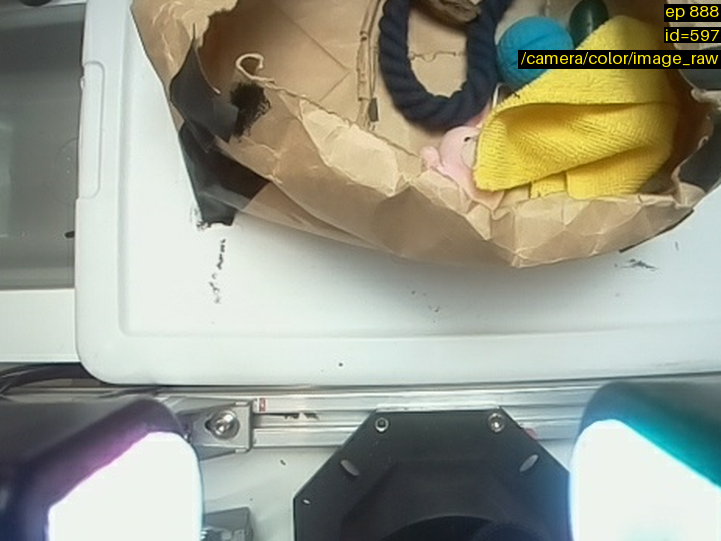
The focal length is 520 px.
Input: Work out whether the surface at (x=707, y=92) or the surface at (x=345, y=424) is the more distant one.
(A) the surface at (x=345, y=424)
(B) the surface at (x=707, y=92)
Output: A
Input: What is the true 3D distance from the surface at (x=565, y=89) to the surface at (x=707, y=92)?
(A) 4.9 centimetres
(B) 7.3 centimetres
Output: B
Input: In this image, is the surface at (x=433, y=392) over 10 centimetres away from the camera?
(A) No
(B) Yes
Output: B
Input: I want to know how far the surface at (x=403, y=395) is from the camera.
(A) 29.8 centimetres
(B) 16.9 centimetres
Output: A
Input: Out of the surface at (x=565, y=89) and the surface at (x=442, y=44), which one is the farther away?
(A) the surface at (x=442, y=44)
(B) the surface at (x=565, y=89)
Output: A
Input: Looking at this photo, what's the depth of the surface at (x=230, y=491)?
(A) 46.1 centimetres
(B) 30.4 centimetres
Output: B
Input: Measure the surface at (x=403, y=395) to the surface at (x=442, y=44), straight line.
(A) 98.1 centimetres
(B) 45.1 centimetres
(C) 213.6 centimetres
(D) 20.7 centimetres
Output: D
